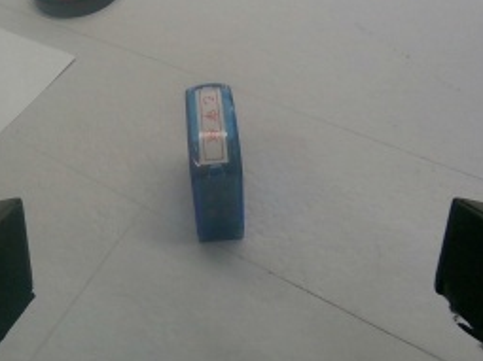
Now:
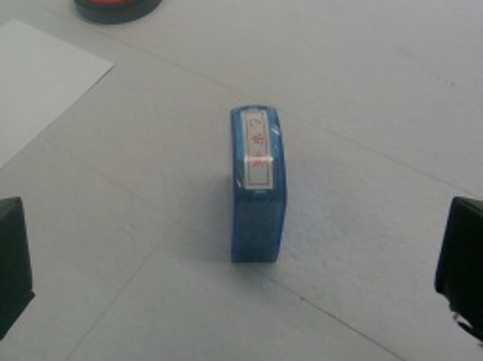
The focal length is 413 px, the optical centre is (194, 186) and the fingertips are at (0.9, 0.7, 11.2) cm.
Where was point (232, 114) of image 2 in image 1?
[187, 94]
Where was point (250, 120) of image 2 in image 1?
[204, 97]
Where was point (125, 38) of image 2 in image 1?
[86, 31]
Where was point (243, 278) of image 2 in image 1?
[211, 257]
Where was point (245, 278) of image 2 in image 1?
[213, 257]
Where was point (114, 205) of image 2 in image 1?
[81, 195]
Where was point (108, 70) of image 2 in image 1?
[70, 63]
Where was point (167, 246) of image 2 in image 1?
[135, 231]
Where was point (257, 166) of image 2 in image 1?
[212, 141]
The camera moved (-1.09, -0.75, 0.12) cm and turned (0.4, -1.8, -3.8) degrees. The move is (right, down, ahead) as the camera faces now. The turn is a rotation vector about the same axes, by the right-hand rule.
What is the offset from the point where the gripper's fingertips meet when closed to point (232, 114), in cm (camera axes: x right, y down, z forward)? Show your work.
Match in image 1: (187, 94)
Lens distortion: small
With the camera's turn undone = (187, 94) rotated by (-0.4, 1.8, 3.8) degrees = (206, 97)
Disparity in x = 206 - 232 = -26 px
Pixels from centre = 206 - 194 = 12 px
Depth = (focal length · move right - pixels from centre · move ahead) / disparity = (413 · (-1.09) - 12 · 0.12) / (-26) = (-450.17 - 1.44) / (-26) = -451.61 / (-26) = 17.4 cm
Right of the camera = (x - centre x) · depth / focal length = (232 - 194) · 17.4 / 413 = 1.6 cm
Down from the camera = (y - centre y) · depth / focal length = (114 - 186) · 17.4 / 413 = -3.0 cm
Offset = (right, down, depth) - fingertips = (1.6, -3.0, 17.4) - (0.9, 0.7, 11.2) = (0.7, -3.7, 6.2) cm
Between the fingers? no
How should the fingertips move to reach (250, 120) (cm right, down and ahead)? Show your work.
Match in image 1: (204, 97)
Lens distortion: small
With the camera's turn undone = (204, 97) rotated by (-0.4, 1.8, 3.8) degrees = (223, 101)
Disparity in x = 223 - 250 = -27 px
Pixels from centre = 223 - 194 = 29 px
Depth = (focal length · move right - pixels from centre · move ahead) / disparity = (413 · (-1.09) - 29 · 0.12) / (-27) = (-450.17 - 3.48) / (-27) = -453.65 / (-27) = 16.8 cm
Right of the camera = (x - centre x) · depth / focal length = (250 - 194) · 16.8 / 413 = 2.3 cm
Down from the camera = (y - centre y) · depth / focal length = (120 - 186) · 16.8 / 413 = -2.7 cm
Offset = (right, down, depth) - fingertips = (2.3, -2.7, 16.8) - (0.9, 0.7, 11.2) = (1.4, -3.4, 5.6) cm
Between the fingers? no
